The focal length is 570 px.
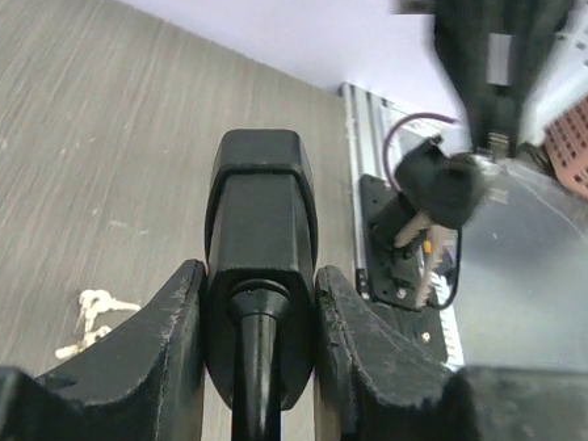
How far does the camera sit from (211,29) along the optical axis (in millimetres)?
823

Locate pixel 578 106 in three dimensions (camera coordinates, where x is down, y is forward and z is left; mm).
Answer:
(-198, 1004, -492)

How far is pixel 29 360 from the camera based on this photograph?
425mm

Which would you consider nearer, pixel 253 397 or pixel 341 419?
pixel 341 419

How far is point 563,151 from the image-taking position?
100.7cm

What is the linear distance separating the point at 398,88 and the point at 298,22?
19.5cm

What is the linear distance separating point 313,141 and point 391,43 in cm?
21.0

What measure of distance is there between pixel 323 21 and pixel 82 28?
338 millimetres

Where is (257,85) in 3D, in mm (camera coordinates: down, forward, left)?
(-191, 799, 52)

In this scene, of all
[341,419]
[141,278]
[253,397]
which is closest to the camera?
[341,419]

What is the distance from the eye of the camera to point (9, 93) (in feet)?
1.894

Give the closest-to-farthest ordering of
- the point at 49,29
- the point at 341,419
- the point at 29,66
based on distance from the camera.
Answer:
the point at 341,419
the point at 29,66
the point at 49,29

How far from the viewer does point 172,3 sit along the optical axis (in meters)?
0.797

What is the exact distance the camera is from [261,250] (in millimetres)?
113

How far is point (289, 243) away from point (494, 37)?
0.132m

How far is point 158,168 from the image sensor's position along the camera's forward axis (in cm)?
61.1

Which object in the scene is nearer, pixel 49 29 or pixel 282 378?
pixel 282 378

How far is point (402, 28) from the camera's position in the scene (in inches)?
32.85

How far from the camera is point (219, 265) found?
0.364 ft

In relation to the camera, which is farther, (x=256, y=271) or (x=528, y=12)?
(x=528, y=12)

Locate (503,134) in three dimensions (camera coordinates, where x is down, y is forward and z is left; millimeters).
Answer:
(-31, 205, -74)

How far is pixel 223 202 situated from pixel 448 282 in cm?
63.0

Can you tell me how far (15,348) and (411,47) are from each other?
684 millimetres
